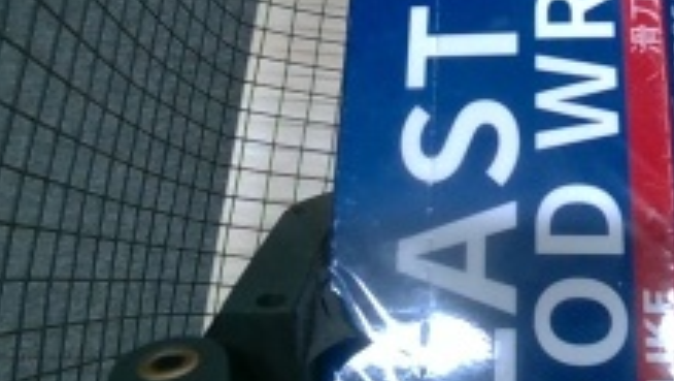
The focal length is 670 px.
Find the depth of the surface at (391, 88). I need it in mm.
About 90 millimeters.
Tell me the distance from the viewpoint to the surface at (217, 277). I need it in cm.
About 34.8 centimeters.
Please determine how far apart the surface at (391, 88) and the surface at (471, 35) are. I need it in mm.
About 13 millimeters.
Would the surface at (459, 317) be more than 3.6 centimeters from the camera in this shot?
yes
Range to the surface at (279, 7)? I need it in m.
I'd estimate 0.359 meters.
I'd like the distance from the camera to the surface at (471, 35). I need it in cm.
Approximately 9.0 centimeters.
